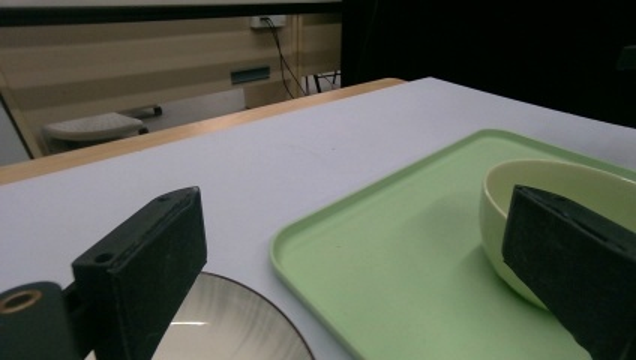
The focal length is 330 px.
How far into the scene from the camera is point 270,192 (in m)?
0.32

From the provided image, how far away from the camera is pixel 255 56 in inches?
58.48

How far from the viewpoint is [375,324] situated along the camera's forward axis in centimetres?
19.6

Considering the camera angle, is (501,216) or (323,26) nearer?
(501,216)

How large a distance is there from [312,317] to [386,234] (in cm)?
9.7

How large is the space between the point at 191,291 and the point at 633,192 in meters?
0.30

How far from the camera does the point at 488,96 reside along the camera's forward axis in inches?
23.63

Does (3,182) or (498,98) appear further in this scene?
(498,98)

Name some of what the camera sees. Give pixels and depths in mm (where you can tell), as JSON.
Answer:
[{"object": "plate", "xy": [227, 321], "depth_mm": 180}, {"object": "bowl", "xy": [542, 186]}]

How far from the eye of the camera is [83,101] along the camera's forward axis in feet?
3.77

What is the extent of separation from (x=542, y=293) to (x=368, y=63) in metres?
1.41

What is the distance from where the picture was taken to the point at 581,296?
0.225ft

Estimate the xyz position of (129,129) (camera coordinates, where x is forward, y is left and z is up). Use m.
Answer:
(1.574, 0.917, 0.246)

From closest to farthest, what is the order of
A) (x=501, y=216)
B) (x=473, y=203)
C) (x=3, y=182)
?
(x=501, y=216) < (x=473, y=203) < (x=3, y=182)

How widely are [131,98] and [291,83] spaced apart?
0.74 metres

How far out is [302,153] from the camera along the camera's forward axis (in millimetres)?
388

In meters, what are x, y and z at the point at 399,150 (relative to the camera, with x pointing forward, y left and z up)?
(0.401, -0.100, 0.036)

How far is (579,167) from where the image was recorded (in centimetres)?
24.2
